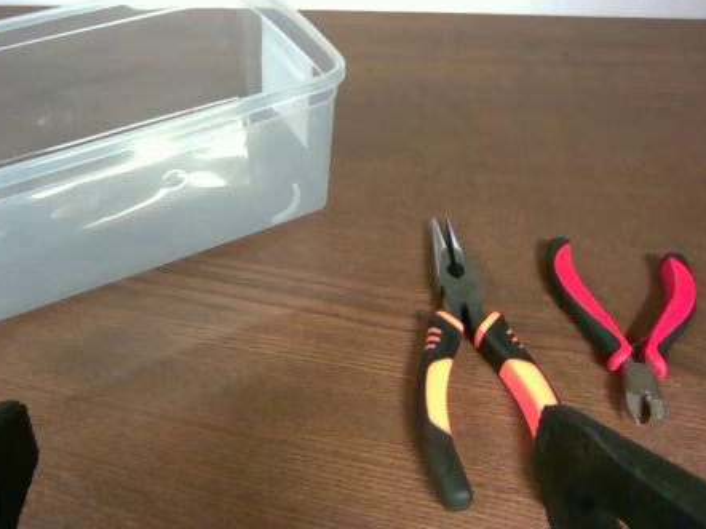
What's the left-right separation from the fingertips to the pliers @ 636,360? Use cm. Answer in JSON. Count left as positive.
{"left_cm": -16.8}
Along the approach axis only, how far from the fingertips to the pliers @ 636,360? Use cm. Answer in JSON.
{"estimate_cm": 12.8}
